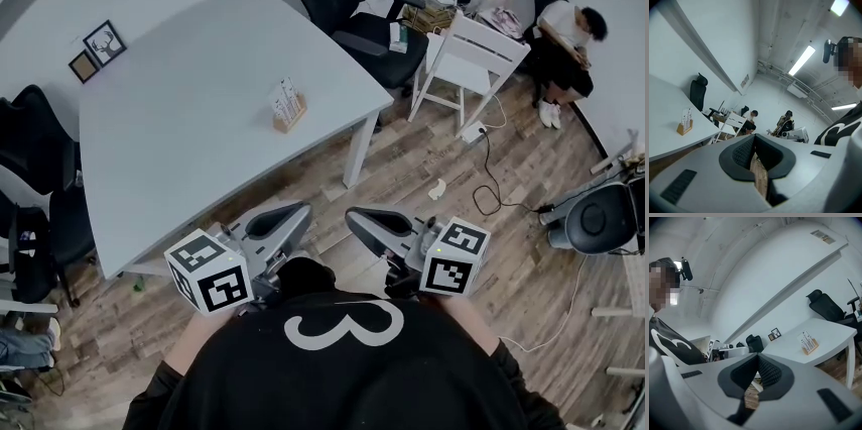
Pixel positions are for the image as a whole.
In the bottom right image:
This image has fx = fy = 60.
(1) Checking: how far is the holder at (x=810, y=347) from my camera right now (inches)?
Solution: 11.5 in.
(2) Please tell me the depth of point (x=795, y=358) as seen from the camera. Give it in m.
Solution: 0.345 m.
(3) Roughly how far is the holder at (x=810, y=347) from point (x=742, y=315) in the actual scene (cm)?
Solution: 144.6 cm.
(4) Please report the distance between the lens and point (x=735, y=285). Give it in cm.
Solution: 152.7 cm.
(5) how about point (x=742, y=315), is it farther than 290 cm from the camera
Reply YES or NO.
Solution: NO.
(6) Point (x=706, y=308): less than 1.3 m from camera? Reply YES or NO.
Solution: NO.
